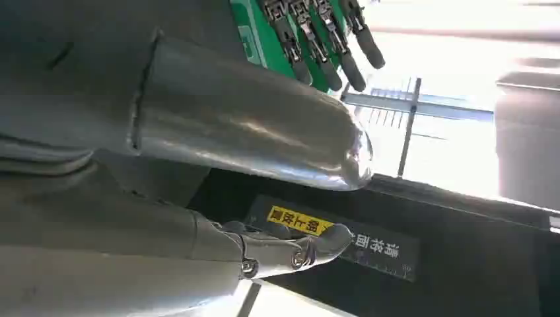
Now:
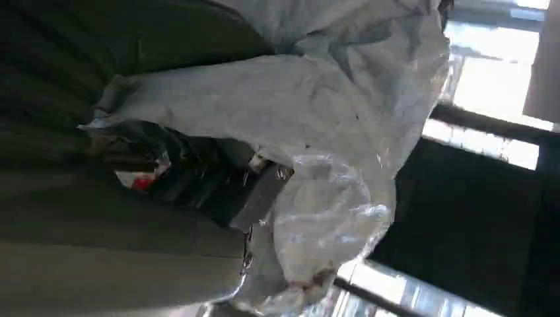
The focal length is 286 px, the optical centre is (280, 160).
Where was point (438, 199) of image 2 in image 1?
[442, 254]
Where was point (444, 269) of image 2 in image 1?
out of view
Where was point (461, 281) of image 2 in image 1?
out of view
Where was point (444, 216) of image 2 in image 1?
[451, 271]
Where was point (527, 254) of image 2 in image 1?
[536, 304]
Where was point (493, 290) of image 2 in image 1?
out of view
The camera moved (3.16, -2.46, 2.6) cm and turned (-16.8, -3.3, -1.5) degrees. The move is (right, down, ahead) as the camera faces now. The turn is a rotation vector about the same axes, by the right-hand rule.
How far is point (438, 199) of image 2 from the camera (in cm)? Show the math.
Same point in image 1: (442, 254)
Lens distortion: small
With the camera's turn undone = (442, 254) rotated by (16.8, 3.3, 1.5) degrees = (454, 173)
Shift in y = 173 - 199 = -26 px
Pixels from centre = 173 - 160 = 13 px
Depth = (focal length * move down - pixels from centre * move ahead) / shift = (286 * (-2.46) - 13 * 2.6) / (-26) = (-703.56 - 33.8) / (-26) = -737.36 / (-26) = 28.4 cm
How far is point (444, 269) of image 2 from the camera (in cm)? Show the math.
Same point in image 1: out of view, so can't triangulate
Depth by eye ~ 27.0 cm
